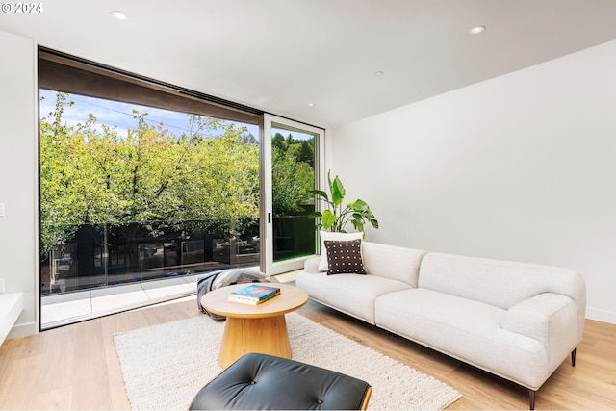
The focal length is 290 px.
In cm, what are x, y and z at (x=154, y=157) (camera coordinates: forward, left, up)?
(524, 273, 86)

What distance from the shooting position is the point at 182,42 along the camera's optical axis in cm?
264

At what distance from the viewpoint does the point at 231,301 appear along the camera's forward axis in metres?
2.17

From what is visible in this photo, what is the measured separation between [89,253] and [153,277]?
0.94 m

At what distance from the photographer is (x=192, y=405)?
120 centimetres

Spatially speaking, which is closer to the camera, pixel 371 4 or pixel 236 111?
pixel 371 4

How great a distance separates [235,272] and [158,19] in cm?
233

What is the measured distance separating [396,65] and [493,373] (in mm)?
2862

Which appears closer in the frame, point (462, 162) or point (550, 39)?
point (550, 39)

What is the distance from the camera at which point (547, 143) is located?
3131 mm

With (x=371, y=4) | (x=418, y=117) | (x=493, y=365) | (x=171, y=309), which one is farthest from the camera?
(x=418, y=117)

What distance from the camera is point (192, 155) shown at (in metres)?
5.62

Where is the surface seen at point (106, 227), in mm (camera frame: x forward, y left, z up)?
(3980, 2726, -299)

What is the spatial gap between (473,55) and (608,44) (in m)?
1.19

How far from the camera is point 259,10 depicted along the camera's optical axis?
2.21 meters

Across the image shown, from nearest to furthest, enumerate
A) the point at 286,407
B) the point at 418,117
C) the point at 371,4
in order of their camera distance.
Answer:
1. the point at 286,407
2. the point at 371,4
3. the point at 418,117

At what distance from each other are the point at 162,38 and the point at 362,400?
301cm

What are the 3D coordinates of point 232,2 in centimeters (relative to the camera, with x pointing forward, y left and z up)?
(212, 54, 146)

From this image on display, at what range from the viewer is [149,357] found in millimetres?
2188

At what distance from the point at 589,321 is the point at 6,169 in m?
5.53

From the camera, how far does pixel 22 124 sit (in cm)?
257

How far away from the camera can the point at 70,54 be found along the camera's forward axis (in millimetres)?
2822

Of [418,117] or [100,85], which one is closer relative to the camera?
[100,85]
